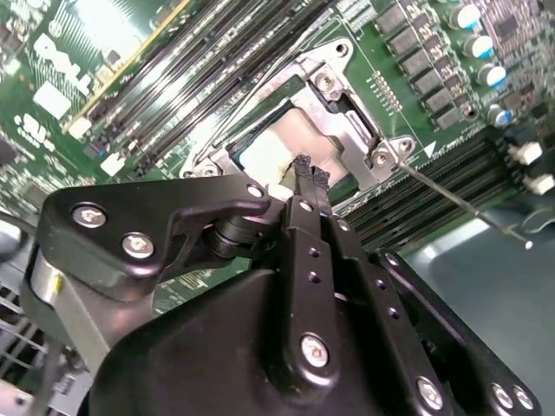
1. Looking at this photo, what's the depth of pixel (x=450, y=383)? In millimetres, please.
87 millimetres from the camera.
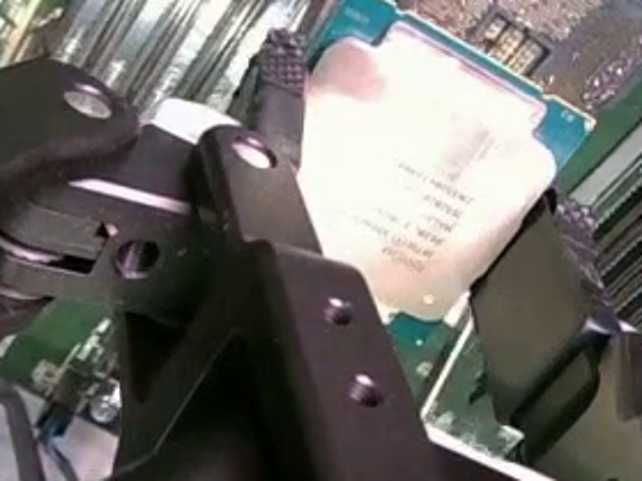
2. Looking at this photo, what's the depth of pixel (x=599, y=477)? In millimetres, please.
100 millimetres from the camera.
